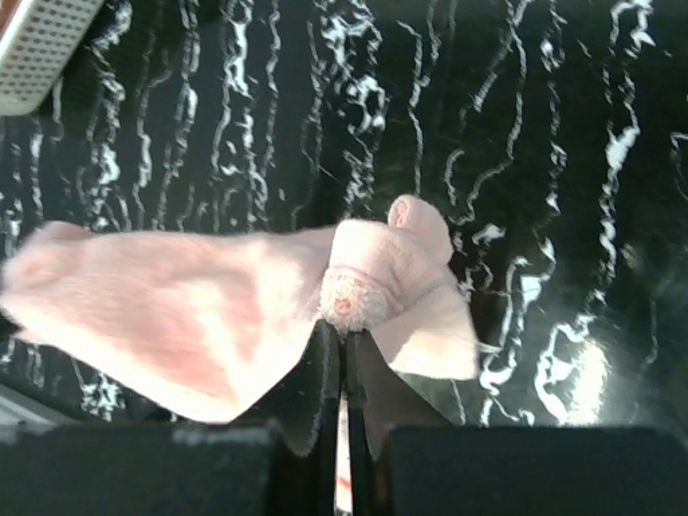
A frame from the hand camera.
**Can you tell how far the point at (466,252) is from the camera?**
39.4 cm

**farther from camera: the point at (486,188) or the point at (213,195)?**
The point at (213,195)

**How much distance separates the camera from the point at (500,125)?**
37.4 cm

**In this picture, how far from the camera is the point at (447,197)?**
39.7 cm

